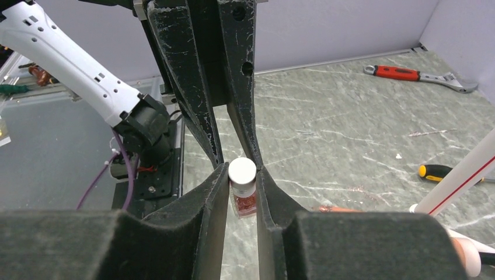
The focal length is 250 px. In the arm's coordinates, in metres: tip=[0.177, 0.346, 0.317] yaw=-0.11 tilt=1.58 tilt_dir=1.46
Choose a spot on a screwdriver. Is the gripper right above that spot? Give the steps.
Screwdriver: pixel (432, 172)
Spot straight below the gripper: (242, 170)
Error right in the image ≈ 0.306 m
Error up in the image ≈ 0.165 m
Image right, in the arm's axes = (cos(yaw), sin(yaw)) = (cos(-0.11), sin(-0.11)) = (0.994, -0.110)
Image up, in the arm's axes = (-sin(yaw), cos(yaw)) = (0.110, 0.994)
Move = error right · image right + error up · image up = 0.306 · (0.994, -0.110) + 0.165 · (0.110, 0.994) = (0.322, 0.130) m
Target = tip + move = (0.177, 0.346) + (0.322, 0.130) = (0.499, 0.476) m
Distance to move = √(0.322² + 0.130²) = 0.347 m
Lined up (within 0.02 m)? 0.347 ≥ 0.02, so no
